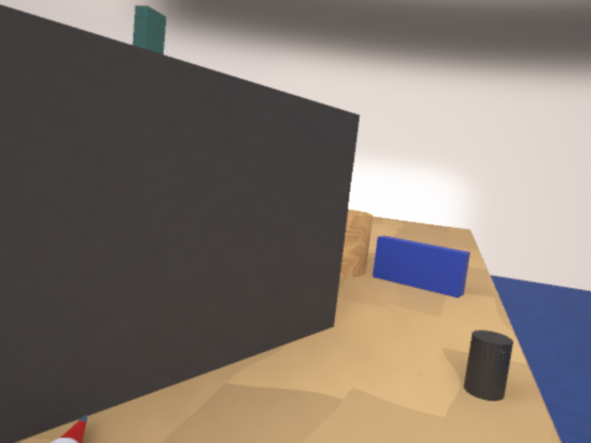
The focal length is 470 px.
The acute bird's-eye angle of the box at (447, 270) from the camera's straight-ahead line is 55°.
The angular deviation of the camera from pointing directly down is 83°.
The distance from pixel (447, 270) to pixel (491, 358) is 225 mm.
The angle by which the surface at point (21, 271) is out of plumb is 0°.
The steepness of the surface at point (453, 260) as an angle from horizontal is 90°.
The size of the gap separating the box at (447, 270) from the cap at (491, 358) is 198 mm.
